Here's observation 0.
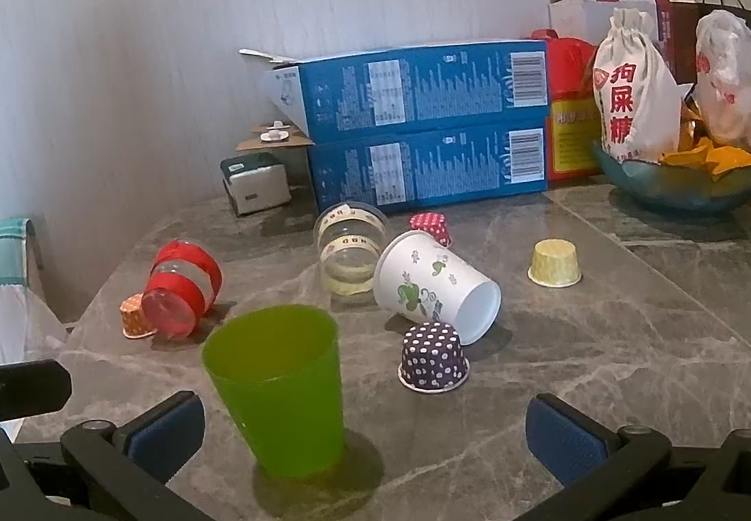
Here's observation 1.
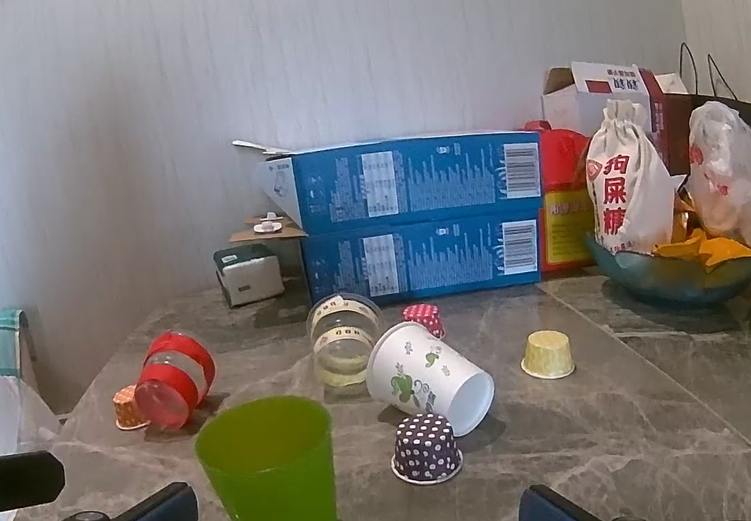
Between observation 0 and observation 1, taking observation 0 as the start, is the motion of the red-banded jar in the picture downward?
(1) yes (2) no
1
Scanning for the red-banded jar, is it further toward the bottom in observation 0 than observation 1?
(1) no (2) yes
1
